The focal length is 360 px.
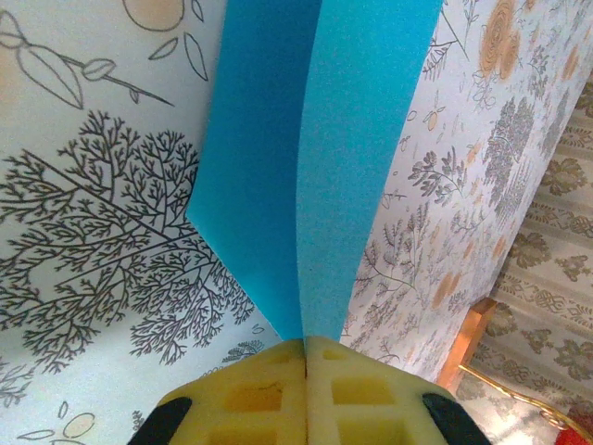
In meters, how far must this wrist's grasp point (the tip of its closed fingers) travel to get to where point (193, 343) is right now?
0.04

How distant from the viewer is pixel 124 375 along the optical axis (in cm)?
9.7

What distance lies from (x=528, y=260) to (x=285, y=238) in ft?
2.31

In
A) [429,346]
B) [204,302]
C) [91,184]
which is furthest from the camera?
[429,346]

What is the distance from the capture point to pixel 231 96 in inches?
3.26

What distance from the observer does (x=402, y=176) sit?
18.3 centimetres

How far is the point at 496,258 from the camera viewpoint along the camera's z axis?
1.747ft

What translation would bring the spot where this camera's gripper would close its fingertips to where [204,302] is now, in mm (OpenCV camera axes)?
(-31, -10, 16)

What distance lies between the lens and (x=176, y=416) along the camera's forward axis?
2.30 inches

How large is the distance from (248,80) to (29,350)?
0.07 metres

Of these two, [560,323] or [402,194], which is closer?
[402,194]

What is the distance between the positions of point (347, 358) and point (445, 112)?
162 millimetres

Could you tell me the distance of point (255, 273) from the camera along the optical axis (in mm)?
89

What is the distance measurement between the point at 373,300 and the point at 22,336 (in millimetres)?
177

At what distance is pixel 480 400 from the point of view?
67.1cm

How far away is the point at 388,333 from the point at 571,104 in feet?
1.65

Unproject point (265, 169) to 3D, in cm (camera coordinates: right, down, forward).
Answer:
(-0.8, -1.2, 8.2)

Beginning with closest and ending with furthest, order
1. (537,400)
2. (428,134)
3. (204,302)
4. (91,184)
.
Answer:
1. (91,184)
2. (204,302)
3. (428,134)
4. (537,400)

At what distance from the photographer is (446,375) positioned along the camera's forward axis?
543 mm

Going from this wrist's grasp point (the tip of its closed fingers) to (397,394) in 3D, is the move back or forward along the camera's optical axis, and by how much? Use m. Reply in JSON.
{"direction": "back", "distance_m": 0.030}

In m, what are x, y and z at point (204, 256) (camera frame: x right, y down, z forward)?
(-0.027, 0.010, 0.103)

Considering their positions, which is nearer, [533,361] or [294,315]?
[294,315]

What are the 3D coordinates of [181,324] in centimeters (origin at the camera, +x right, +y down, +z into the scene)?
(-3.5, 3.0, 10.6)

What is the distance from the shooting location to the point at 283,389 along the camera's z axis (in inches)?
2.64

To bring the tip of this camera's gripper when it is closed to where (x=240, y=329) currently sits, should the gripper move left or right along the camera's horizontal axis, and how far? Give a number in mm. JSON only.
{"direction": "left", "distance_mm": 23}

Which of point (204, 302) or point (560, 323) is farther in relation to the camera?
point (560, 323)

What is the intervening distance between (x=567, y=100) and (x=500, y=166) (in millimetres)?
268
